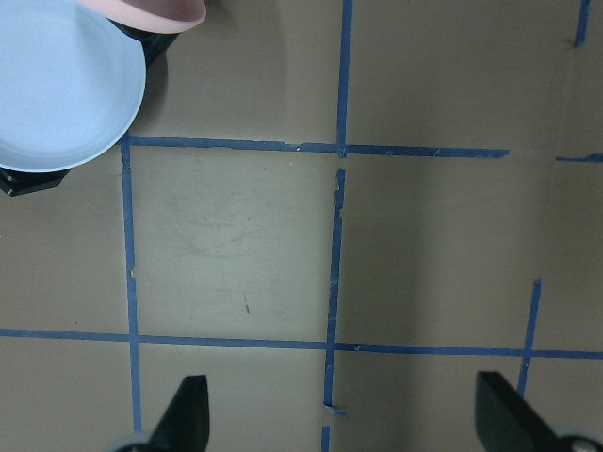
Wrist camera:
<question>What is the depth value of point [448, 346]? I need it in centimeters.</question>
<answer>53.6 centimeters</answer>
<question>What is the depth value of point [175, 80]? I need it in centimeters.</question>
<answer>47.1 centimeters</answer>
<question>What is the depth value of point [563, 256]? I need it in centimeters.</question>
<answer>50.7 centimeters</answer>
